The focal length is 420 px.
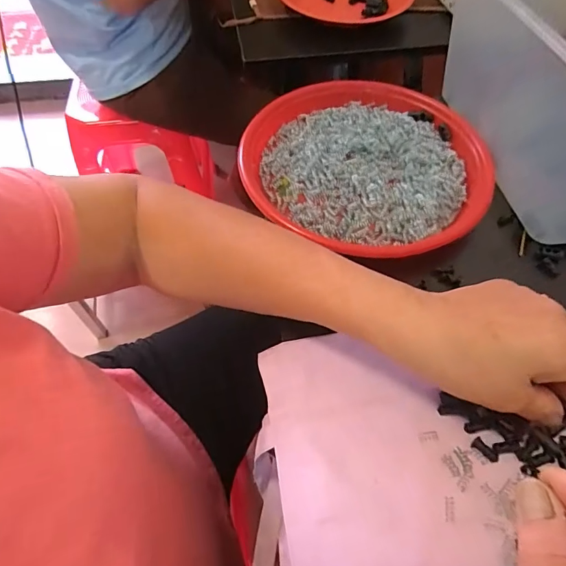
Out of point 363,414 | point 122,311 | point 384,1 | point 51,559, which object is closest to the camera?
point 51,559

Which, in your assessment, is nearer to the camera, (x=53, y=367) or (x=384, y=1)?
(x=53, y=367)

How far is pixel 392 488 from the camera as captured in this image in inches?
10.77

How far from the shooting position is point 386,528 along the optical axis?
261 millimetres

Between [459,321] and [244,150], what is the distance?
0.848 ft

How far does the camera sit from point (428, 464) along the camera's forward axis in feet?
0.928

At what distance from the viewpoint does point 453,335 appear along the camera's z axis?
246 millimetres

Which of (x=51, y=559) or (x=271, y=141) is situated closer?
(x=51, y=559)

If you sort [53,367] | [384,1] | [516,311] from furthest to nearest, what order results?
[384,1] > [516,311] > [53,367]

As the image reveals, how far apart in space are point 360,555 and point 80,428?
0.573ft

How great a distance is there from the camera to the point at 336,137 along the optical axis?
1.401 ft

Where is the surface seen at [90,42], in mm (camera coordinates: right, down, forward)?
(-369, -462, 757)

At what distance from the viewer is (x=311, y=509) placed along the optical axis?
26.6cm

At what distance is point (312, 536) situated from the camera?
10.15 inches

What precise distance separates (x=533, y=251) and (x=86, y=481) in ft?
1.244

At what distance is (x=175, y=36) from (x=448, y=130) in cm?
62.5

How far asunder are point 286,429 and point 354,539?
0.074 metres

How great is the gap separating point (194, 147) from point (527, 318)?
2.805ft

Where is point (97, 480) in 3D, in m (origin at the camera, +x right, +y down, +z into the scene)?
(-0.093, 0.099, 0.213)

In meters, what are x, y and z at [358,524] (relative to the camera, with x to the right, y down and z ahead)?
(0.045, 0.145, 0.262)

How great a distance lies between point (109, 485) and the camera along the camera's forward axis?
21.8cm

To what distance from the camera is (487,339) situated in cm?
24.2

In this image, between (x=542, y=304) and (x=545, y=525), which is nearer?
(x=545, y=525)
